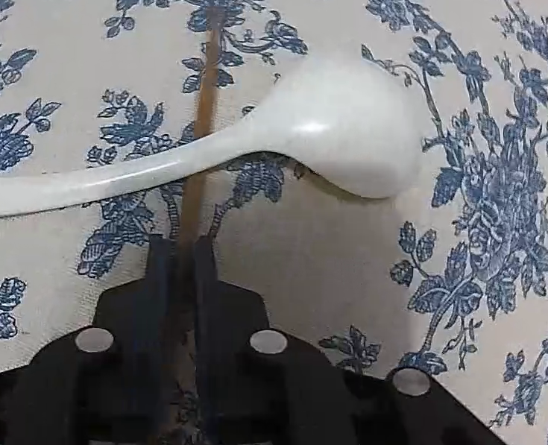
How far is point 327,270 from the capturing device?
140 mm

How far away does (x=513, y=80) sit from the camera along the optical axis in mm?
184

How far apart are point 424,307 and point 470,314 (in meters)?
0.02

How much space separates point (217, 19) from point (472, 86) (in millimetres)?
109

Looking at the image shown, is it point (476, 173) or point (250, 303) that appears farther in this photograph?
point (476, 173)

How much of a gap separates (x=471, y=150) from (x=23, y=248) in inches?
6.31

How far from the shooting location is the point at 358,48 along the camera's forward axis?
0.17m

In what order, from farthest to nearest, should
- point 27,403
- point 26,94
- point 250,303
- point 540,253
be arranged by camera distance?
point 540,253, point 26,94, point 250,303, point 27,403

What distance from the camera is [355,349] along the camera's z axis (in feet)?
0.44

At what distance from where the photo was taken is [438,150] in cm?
16.2

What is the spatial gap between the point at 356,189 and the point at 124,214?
0.233ft

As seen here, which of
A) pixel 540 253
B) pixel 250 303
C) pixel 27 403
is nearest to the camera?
pixel 27 403

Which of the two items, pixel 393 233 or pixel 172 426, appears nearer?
pixel 172 426

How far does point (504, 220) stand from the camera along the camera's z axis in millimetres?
161

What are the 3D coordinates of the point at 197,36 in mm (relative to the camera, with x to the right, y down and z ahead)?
(-26, -66, 152)

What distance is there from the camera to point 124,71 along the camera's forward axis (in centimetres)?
14.2

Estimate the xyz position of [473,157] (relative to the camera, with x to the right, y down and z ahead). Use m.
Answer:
(0.078, -0.022, 0.166)

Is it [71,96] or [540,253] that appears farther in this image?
[540,253]

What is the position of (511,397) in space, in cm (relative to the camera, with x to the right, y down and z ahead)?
(8.8, 6.6, 14.3)

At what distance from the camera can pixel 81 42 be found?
5.56 inches

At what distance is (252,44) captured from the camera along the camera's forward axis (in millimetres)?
156

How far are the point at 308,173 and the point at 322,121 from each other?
0.02 metres

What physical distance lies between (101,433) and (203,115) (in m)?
0.10
